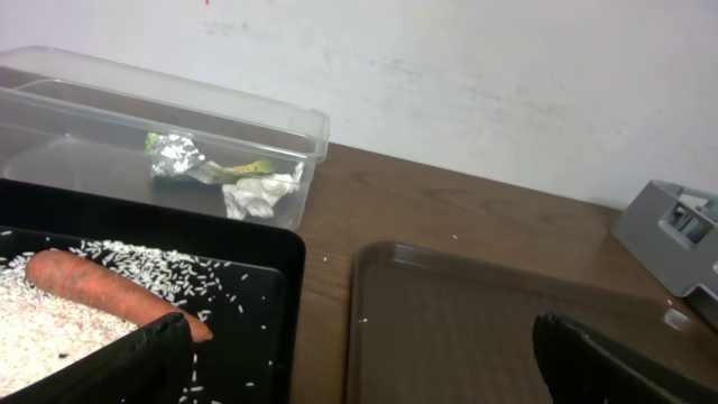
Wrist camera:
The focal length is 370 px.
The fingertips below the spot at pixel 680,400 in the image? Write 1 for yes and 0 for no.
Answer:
0
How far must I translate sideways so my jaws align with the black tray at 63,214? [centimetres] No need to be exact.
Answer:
25 to the left
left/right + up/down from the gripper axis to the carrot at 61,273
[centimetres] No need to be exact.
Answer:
20 to the left / 8 down
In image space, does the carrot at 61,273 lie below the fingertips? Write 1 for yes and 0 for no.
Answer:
0
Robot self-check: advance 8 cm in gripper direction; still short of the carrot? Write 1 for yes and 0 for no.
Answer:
1
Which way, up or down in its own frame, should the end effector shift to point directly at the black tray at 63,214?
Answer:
down
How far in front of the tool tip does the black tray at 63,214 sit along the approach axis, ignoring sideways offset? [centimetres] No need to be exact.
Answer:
19
